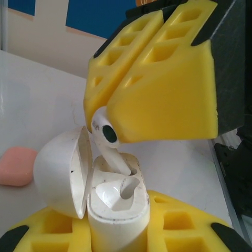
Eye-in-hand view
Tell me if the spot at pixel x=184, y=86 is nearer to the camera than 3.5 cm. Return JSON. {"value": false}
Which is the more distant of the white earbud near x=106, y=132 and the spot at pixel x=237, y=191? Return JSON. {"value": "spot at pixel x=237, y=191"}
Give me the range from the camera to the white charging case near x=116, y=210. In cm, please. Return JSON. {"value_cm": 6.4}
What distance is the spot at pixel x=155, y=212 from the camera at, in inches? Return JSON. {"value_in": 2.7}
